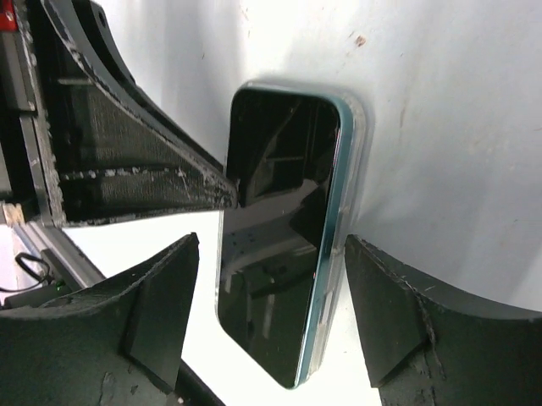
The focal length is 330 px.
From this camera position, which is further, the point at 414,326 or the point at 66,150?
the point at 66,150

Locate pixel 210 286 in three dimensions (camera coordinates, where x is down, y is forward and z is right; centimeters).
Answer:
(5.7, 23.0, -4.5)

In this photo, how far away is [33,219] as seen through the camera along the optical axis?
5.40 inches

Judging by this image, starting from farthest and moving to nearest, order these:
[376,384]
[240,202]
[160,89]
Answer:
1. [160,89]
2. [240,202]
3. [376,384]

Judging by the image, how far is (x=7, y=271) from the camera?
63.8 centimetres

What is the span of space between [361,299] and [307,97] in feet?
0.270

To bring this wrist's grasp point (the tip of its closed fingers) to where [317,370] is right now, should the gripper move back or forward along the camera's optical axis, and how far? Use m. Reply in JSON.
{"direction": "forward", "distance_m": 0.029}

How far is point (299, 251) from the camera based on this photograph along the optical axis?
15.2 cm

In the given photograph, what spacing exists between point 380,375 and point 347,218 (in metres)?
0.068

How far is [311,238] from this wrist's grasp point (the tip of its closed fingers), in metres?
0.018

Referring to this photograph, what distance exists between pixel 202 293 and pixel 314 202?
0.443 ft

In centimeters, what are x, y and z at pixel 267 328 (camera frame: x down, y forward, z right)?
(6.6, 17.6, -0.4)

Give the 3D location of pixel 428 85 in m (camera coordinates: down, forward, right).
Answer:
(-0.044, 0.122, 0.057)

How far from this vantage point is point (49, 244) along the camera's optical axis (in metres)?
0.466

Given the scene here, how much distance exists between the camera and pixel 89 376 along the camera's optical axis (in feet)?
0.212

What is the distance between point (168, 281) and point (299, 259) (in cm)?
6.4

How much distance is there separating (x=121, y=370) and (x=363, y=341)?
83 millimetres

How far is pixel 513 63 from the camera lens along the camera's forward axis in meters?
0.105

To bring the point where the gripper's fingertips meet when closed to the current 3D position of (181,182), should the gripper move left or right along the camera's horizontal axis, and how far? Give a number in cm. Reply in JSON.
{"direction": "left", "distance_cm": 4.4}

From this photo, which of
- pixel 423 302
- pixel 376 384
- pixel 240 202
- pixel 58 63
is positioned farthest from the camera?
pixel 240 202

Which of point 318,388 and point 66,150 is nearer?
point 66,150

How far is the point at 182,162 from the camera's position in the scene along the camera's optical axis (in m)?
0.159

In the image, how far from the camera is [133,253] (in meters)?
0.302

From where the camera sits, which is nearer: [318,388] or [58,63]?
[58,63]

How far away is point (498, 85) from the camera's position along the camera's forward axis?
108mm

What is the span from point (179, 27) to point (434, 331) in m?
0.223

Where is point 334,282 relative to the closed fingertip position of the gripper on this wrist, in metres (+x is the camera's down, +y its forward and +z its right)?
(0.021, 0.011, 0.030)
